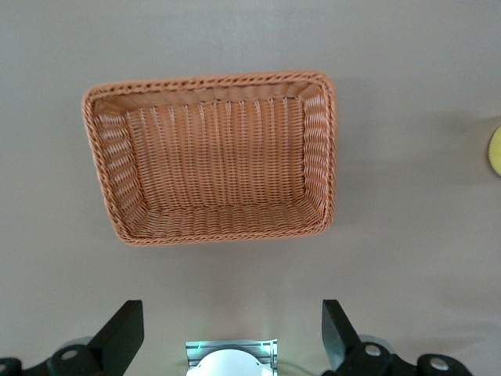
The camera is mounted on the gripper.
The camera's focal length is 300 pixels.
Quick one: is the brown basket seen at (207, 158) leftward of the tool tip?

Yes

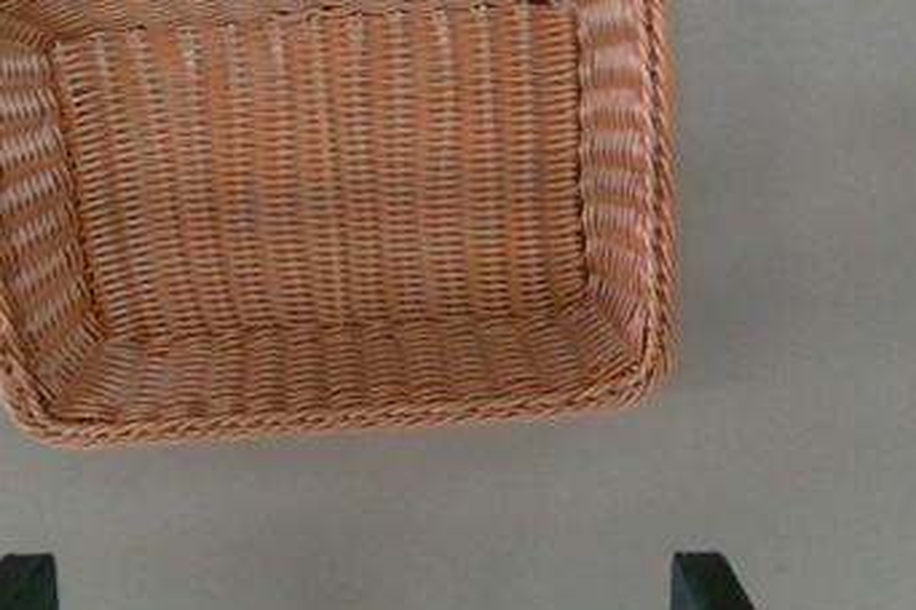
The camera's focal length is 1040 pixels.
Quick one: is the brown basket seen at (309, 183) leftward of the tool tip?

Yes

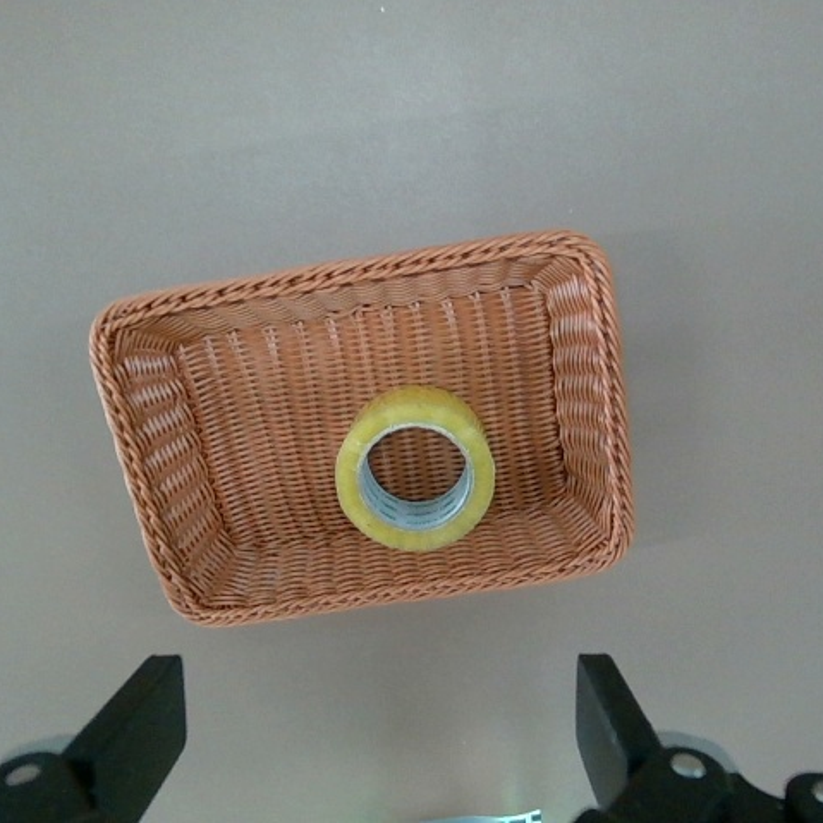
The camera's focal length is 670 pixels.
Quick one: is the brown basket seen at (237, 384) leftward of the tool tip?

Yes

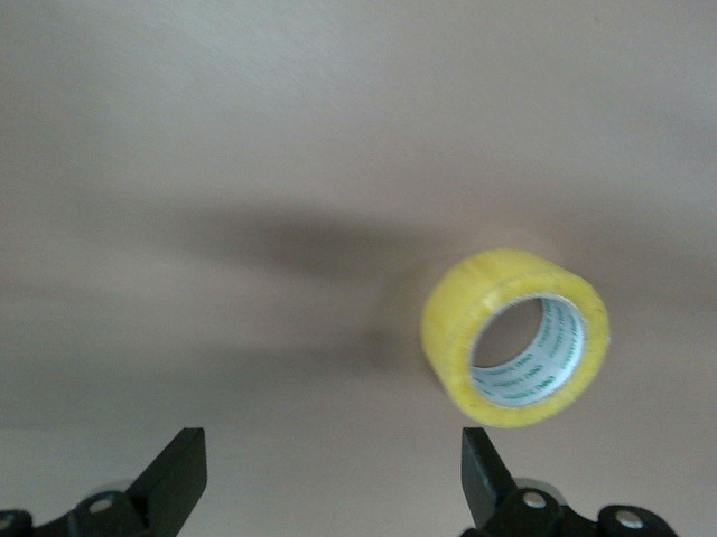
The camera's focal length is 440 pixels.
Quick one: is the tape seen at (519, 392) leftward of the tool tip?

No

